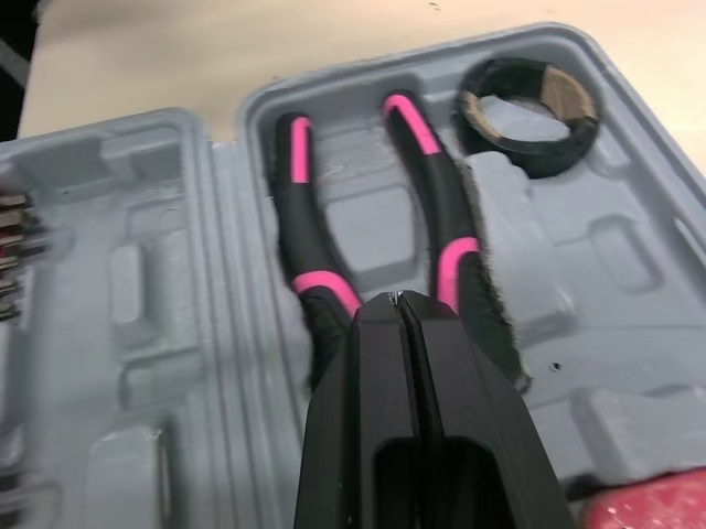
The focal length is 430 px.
From the viewpoint of this photo, the spot at pixel [525, 155] is 13.0 cm away.
The picture puts the spot at pixel [400, 193] at a depth of 13.7 cm.
The picture puts the spot at pixel [633, 505] at a depth of 8.8 cm.
Measured in 3D, the distance from the spot at pixel [28, 255] to the spot at pixel [525, 155] is 15.5 cm.
Seen from the camera, the spot at pixel [124, 248] lies at a depth of 12.9 cm.
Measured in 3D, the distance from the spot at pixel [571, 262] to the spot at pixel [583, 108] is 5.5 cm.
The spot at pixel [28, 255] appears at a camera distance of 13.2 cm.
